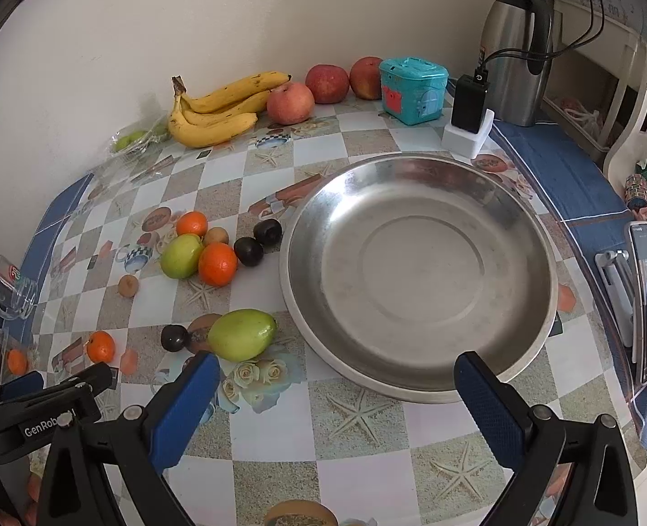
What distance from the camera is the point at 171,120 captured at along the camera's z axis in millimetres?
380

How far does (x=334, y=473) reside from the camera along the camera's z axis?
0.15 m

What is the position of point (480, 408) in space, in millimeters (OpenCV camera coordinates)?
(54, 50, 75)

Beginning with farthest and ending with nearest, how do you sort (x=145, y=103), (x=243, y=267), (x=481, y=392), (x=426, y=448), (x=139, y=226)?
(x=145, y=103) → (x=139, y=226) → (x=243, y=267) → (x=426, y=448) → (x=481, y=392)

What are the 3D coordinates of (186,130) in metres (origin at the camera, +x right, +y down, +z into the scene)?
(-0.225, -0.217, 0.378)

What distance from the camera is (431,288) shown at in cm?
21.7

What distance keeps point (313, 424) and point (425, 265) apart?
0.517ft

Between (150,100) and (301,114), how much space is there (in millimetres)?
353

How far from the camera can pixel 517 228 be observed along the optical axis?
212mm

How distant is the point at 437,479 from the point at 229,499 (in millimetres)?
153

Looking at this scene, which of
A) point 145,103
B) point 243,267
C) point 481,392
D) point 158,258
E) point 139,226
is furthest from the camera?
point 145,103

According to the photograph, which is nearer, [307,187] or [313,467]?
[313,467]

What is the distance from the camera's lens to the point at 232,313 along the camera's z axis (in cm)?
19.9

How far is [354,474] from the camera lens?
14.9cm

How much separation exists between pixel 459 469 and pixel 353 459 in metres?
0.08

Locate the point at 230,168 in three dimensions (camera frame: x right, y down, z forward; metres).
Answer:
(-0.124, -0.126, 0.342)

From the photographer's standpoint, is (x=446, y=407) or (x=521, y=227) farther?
(x=521, y=227)

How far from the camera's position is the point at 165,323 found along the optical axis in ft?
0.78

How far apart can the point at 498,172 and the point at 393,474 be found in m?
0.33

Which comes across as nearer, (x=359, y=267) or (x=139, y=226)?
(x=359, y=267)

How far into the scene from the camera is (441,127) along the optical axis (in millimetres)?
340

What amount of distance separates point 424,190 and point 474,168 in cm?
6.0

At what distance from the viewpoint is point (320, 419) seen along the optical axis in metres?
0.17
